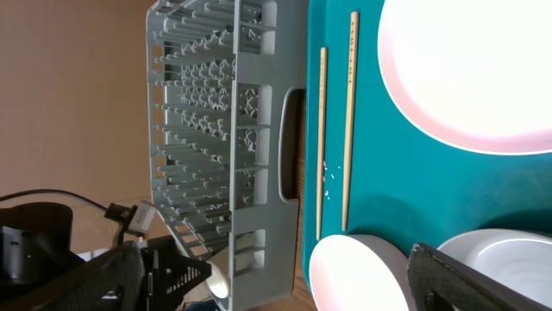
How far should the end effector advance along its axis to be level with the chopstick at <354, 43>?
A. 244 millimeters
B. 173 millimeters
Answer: A. 244 millimeters
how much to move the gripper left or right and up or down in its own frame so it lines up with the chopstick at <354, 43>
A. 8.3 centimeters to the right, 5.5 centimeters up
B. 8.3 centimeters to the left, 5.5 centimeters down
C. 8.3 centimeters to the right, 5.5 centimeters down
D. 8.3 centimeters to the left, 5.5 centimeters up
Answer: A. 8.3 centimeters to the right, 5.5 centimeters up
